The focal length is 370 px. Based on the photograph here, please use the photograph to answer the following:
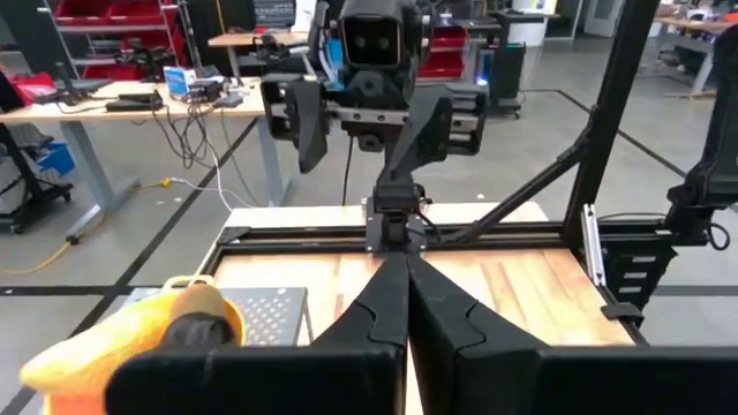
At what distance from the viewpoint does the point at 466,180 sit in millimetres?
2808

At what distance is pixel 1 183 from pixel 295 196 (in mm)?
1741

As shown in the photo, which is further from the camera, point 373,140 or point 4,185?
point 4,185

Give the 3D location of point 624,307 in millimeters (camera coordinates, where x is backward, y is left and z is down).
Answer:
(-626, -427, 163)

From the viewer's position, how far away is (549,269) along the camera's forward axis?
0.724m

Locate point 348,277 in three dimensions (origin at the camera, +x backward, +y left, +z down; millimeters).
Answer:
(-720, 45, 128)

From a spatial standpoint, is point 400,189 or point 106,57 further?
point 106,57

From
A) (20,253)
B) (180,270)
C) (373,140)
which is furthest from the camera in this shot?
(20,253)

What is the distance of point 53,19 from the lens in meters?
4.048

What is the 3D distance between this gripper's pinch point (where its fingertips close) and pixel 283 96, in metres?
0.245

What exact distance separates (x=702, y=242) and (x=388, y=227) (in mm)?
646

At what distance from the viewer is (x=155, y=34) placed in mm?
4175

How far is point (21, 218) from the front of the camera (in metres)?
2.324

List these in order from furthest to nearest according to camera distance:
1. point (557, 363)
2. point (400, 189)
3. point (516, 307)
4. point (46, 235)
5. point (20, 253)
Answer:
point (46, 235) > point (20, 253) > point (400, 189) > point (516, 307) > point (557, 363)

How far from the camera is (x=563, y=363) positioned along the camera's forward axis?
0.035 meters

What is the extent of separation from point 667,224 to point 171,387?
990 millimetres

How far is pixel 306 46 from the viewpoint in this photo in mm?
3372

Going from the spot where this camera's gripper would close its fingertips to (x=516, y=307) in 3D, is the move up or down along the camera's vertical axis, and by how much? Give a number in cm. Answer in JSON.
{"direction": "down", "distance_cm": 14.7}

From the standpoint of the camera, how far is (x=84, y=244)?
2242 mm

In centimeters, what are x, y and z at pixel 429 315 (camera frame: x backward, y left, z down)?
(-7.4, -1.1, 2.1)

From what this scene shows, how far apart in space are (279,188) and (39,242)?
147.9 centimetres

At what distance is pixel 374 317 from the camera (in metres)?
0.068

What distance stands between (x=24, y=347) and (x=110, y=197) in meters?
1.200

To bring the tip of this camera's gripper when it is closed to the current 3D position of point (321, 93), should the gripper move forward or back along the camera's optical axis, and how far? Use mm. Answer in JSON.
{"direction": "forward", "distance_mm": 181}

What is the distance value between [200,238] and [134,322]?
2127 millimetres

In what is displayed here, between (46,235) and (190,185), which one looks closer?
(46,235)

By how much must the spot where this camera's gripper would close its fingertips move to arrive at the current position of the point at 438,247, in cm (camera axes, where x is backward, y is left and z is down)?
(-66.8, -12.8, 5.7)
